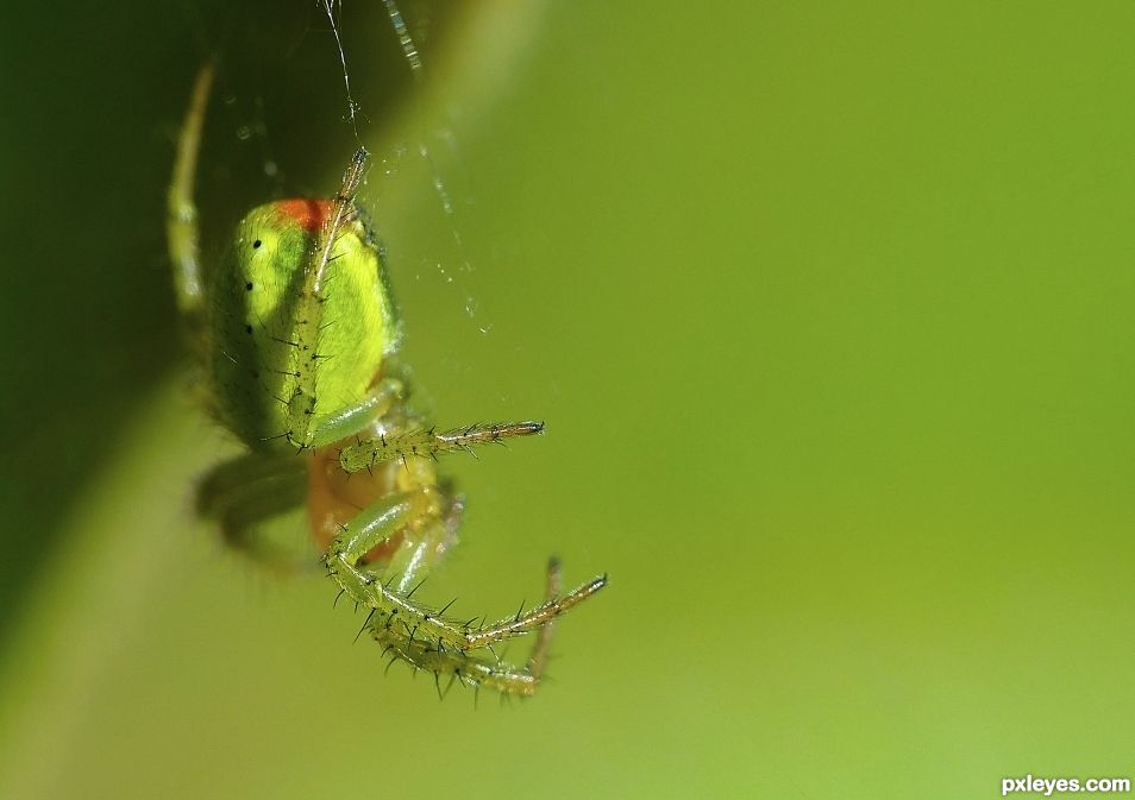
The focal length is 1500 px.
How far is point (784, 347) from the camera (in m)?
0.022
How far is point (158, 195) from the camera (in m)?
0.029
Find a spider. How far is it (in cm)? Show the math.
Location: (338, 422)
Opposite edges: (186, 113), (505, 693)
Size in pixels = √((505 − 186)² + (693 − 113)²) = 662 px
Physical size ≈ 1.1 cm
Depth = focal length × physical size ÷ size in pixels = 1500 × 1.1 ÷ 662 = 2.5 cm
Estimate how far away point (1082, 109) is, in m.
0.020
